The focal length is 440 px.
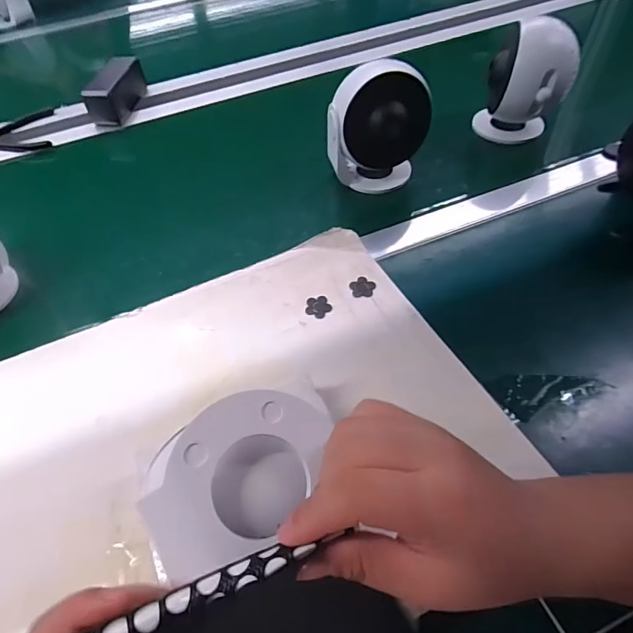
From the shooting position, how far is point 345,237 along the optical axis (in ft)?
1.632

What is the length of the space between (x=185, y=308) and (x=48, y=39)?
1.063m

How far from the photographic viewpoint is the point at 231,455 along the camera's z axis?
22.5cm

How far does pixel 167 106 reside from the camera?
73.7 centimetres

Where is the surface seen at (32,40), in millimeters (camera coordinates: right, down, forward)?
(-697, -675, 1045)

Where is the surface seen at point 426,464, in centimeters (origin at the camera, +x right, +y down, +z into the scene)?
(4.1, 5.6, 16.6)

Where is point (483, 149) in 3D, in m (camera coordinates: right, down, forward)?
(0.235, -0.237, 0.640)

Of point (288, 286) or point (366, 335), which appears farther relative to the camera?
point (288, 286)

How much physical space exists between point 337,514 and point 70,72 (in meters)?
1.386

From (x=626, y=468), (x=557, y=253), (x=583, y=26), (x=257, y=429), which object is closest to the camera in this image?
(x=257, y=429)

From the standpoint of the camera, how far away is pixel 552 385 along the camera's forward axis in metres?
0.384

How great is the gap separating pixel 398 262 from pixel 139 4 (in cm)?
132.2

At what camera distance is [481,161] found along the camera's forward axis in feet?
2.132

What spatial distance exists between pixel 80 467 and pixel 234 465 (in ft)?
0.648

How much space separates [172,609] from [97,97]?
0.741 m

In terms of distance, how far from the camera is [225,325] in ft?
1.417

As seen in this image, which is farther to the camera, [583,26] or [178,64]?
[178,64]

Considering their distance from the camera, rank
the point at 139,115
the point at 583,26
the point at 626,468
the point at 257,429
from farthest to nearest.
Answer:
the point at 583,26, the point at 139,115, the point at 626,468, the point at 257,429

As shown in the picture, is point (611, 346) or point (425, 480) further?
point (611, 346)

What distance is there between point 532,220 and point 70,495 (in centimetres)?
54.0

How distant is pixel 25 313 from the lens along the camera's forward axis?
1.576 feet

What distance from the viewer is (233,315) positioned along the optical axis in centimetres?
44.0

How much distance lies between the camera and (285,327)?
1.409ft
